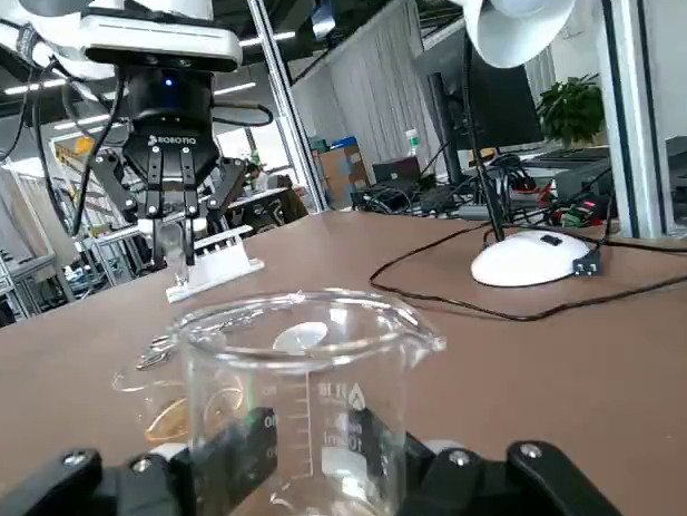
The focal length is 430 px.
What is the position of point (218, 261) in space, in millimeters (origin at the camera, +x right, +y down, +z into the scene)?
(-278, 7, 958)

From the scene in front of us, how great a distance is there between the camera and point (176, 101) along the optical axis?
0.373 meters

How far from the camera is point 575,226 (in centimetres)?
63.3

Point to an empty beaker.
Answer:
[305,390]

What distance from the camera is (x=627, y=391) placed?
0.291 meters

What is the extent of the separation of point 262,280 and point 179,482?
76.4cm

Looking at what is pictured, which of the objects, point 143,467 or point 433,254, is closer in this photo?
point 143,467

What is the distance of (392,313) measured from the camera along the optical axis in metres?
0.167

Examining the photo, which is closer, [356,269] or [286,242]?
[356,269]

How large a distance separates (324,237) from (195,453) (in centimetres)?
96.9

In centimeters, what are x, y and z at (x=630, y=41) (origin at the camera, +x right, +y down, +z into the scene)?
(29.1, -21.9, 43.5)

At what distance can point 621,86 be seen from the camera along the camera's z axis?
0.454 m

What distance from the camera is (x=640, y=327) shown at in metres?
0.356

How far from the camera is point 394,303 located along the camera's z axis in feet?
0.565

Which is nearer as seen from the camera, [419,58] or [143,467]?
[143,467]

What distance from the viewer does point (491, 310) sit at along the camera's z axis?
0.460 metres

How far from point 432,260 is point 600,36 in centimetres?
35.2

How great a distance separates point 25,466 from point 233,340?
41.8 cm
